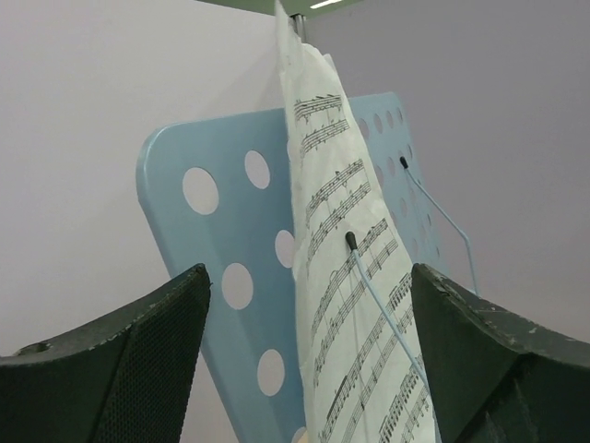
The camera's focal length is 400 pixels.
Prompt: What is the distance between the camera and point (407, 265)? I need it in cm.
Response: 33.0 centimetres

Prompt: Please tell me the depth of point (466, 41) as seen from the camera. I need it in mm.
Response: 761 millimetres

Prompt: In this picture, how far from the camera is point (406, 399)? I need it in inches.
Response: 11.1 inches

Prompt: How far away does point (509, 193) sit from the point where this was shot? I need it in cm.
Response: 79.6 centimetres

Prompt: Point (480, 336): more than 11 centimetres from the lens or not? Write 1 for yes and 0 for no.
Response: 0

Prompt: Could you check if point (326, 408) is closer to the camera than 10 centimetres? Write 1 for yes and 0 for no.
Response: 0

